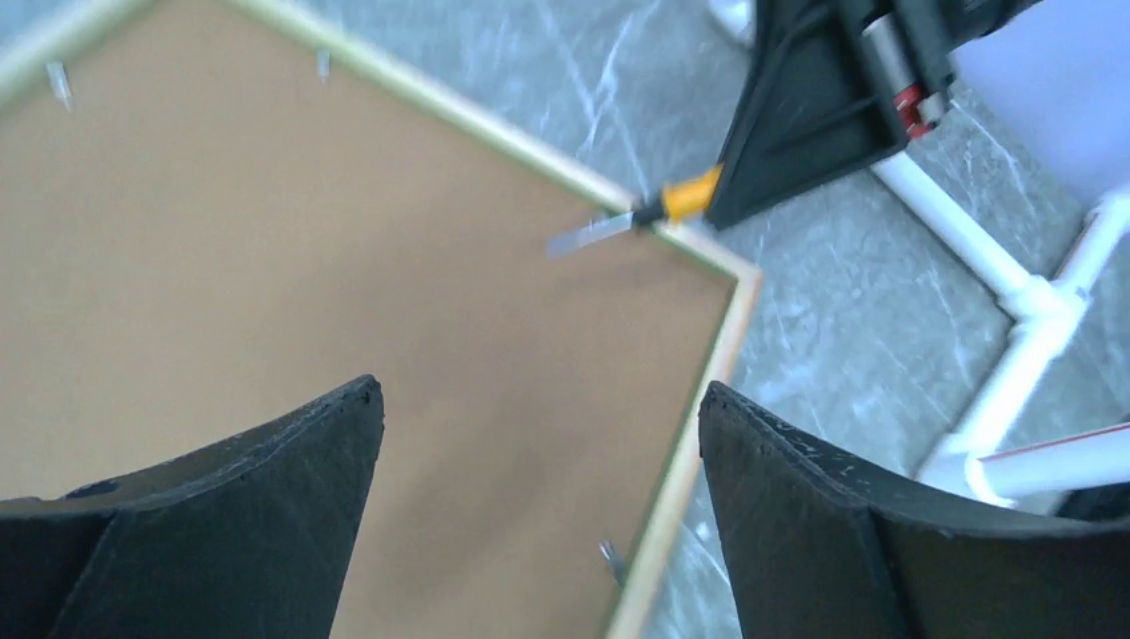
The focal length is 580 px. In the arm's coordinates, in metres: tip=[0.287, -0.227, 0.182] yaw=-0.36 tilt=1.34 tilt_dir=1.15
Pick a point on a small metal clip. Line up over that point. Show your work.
Small metal clip: at (56, 73)
Spot straight below the gripper: (463, 488)
Gap right in the image ~ -0.250 m
Gap up in the image ~ 0.217 m
Image right, in the arm's axes = (cos(yaw), sin(yaw)) = (cos(-0.36), sin(-0.36)) = (0.936, -0.352)
Image up, in the arm's axes = (-sin(yaw), cos(yaw)) = (0.352, 0.936)
Move = gap right * image right + gap up * image up = -0.250 * (0.936, -0.352) + 0.217 * (0.352, 0.936) = (-0.158, 0.291) m
Goal = tip + move = (0.287, -0.227) + (-0.158, 0.291) = (0.129, 0.064) m
Length of the move = sqrt((-0.158)**2 + 0.291**2) = 0.331 m
Lined up before the move (within 0.02 m)? 0.331 >= 0.02, so no
